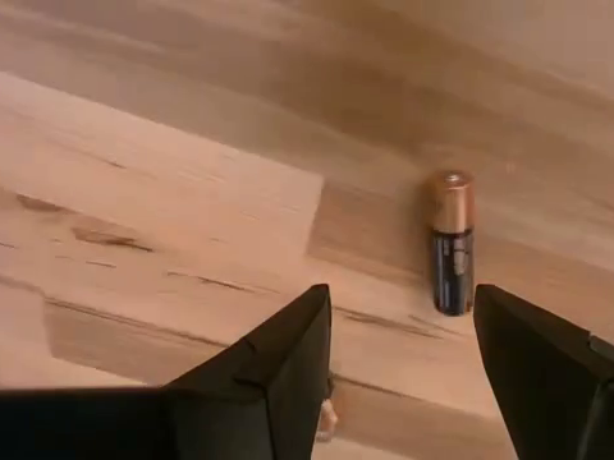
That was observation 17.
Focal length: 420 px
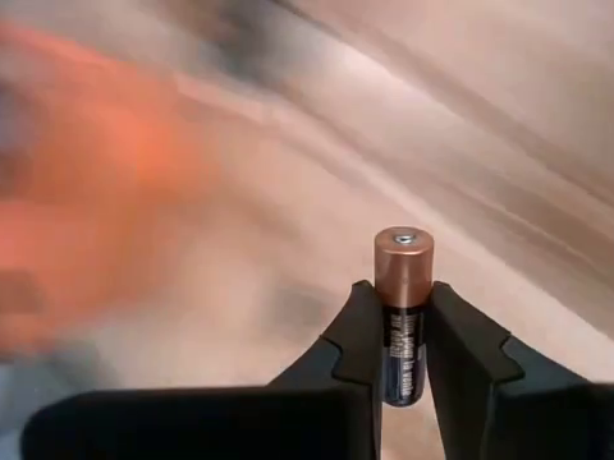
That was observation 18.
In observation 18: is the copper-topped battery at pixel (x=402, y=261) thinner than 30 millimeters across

Yes

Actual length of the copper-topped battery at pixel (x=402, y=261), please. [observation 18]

About 19 millimeters.

